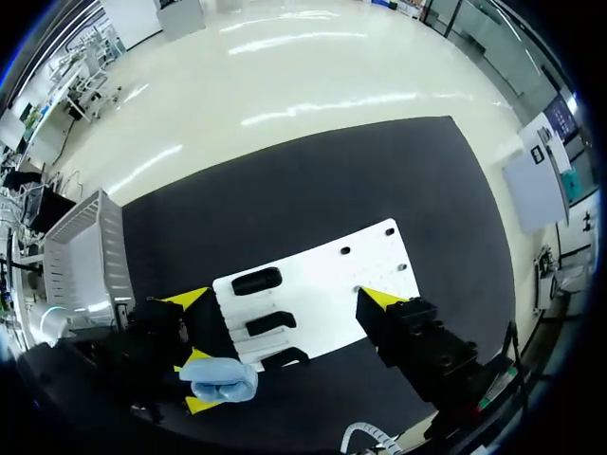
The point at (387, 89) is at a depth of 34.3 centimeters.
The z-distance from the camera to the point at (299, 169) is 32.1 centimeters.
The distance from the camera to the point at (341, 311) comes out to 25.9 centimeters.
